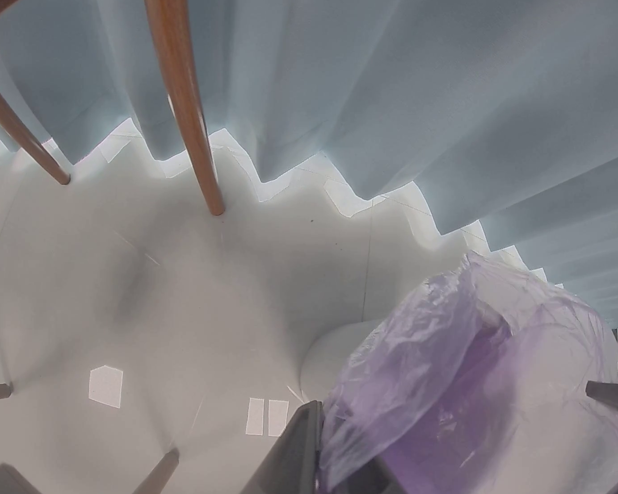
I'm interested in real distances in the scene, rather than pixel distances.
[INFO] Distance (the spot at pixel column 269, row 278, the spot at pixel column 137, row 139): 45.8 centimetres.
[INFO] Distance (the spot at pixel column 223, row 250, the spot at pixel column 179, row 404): 27.5 centimetres.
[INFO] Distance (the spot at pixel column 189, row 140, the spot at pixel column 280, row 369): 35.7 centimetres.
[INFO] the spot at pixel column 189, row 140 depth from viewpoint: 24.1 centimetres.
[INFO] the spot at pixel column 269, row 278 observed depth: 40.8 centimetres.
